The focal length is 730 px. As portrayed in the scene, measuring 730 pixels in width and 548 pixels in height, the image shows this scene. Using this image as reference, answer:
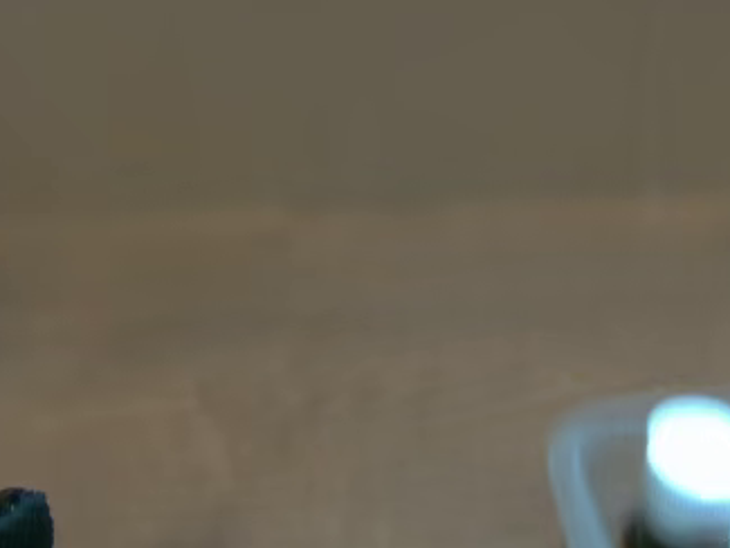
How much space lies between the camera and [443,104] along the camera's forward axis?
58.7cm

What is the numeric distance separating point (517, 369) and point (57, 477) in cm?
24.7

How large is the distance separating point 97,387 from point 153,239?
186 millimetres

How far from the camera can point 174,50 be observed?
0.57 meters

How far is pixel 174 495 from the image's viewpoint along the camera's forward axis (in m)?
0.34

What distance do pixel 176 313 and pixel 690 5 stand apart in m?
0.45

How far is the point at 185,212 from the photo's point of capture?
622 millimetres

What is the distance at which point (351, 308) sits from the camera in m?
0.48

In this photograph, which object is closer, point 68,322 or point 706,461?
point 706,461

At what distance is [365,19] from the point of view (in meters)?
0.56

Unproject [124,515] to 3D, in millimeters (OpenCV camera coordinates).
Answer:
(-109, 110, 336)

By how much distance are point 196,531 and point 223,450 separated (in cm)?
5.2

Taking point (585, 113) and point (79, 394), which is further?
point (585, 113)

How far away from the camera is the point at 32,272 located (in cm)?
54.3

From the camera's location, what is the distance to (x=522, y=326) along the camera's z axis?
17.74 inches

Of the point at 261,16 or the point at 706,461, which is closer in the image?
the point at 706,461

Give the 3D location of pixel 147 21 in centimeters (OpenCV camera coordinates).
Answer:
(-16.3, -19.0, 55.5)

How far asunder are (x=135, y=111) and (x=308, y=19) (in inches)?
6.19

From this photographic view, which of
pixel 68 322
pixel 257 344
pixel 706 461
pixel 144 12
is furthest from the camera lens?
pixel 144 12

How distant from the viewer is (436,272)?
0.51m

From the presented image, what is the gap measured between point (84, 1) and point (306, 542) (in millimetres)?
434

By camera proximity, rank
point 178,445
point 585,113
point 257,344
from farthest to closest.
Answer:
point 585,113 > point 257,344 > point 178,445

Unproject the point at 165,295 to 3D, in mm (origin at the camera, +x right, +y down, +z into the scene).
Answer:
(-136, 15, 505)
